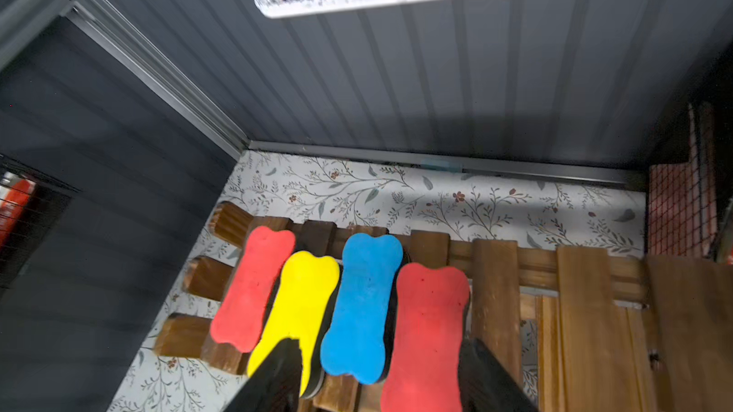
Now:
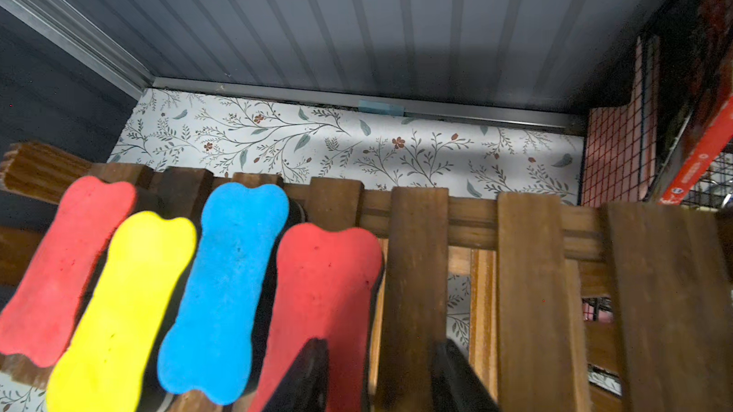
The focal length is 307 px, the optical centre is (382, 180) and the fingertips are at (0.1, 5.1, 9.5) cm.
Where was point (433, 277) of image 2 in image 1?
[508, 307]
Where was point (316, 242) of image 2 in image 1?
[422, 276]
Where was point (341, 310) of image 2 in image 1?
[443, 322]
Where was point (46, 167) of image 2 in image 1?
[232, 219]
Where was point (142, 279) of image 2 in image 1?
[305, 297]
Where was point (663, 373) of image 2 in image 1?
[701, 390]
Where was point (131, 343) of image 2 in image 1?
[301, 339]
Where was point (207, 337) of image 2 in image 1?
[353, 338]
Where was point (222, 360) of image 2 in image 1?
[364, 353]
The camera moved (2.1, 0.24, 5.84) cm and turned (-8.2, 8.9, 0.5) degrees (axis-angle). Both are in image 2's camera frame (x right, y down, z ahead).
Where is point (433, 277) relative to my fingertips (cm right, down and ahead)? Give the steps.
Match in image 1: (508, 307)
Lens distortion: small, but non-square pixels can throw off triangulation
Depth ≈ 12.1 cm
Right of the camera ≈ 2.0 cm
Down from the camera ≈ 3.6 cm
Offset = (right, down, depth) - fingertips = (2.0, 3.6, 12.1) - (0.1, 5.1, 9.5) = (1.9, -1.5, 2.6) cm
Is that point where the fingertips would close? no
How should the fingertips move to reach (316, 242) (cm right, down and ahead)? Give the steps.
Match in image 1: (422, 276)
Lens distortion: small
Corrected for the turn = (422, 276) rotated by (8.2, -8.9, -0.5) degrees = (374, 229)
Shift in x = 374 - 316 = 58 px
Pixels from centre = 374 - 382 = -8 px
Depth = (focal length · move right - pixels from centre · move ahead) / shift = (307 · 2.1 - (-8) · 5.84) / 58 = (644.7 - (-46.72)) / 58 = 691.42 / 58 = 11.9 cm
Right of the camera = (x - centre x) · depth / focal length = (316 - 382) · 11.9 / 307 = -2.6 cm
Down from the camera = (y - centre y) · depth / focal length = (242 - 180) · 11.9 / 307 = 2.4 cm
Offset = (right, down, depth) - fingertips = (-2.6, 2.4, 11.9) - (0.1, 5.1, 9.5) = (-2.7, -2.7, 2.4) cm
Is that point where the fingertips would close? no
